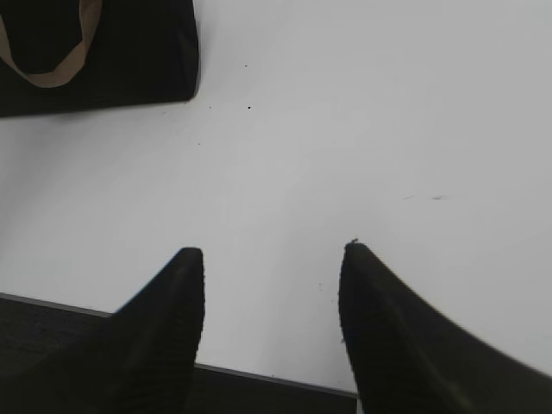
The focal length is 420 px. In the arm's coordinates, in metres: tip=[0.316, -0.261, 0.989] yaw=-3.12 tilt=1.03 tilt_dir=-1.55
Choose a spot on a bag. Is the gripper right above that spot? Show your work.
Bag: at (103, 51)
Going straight down, the gripper lands at: (271, 398)
Gap right in the picture: about -0.152 m
Gap up in the picture: about 0.286 m
Picture right, in the arm's axes = (cos(yaw), sin(yaw)) = (cos(-3.12), sin(-3.12)) = (-1.000, -0.022)
Picture up, in the arm's axes = (-sin(yaw), cos(yaw)) = (0.022, -1.000)
Move = gap right * picture right + gap up * picture up = -0.152 * (-1.000, -0.022) + 0.286 * (0.022, -1.000) = (0.158, -0.283) m
New position = tip + move = (0.316, -0.261) + (0.158, -0.283) = (0.474, -0.544) m
Distance to move = sqrt(0.158^2 + (-0.283)^2) = 0.324 m
Lined up (within 0.02 m)? 0.324 >= 0.02, so no
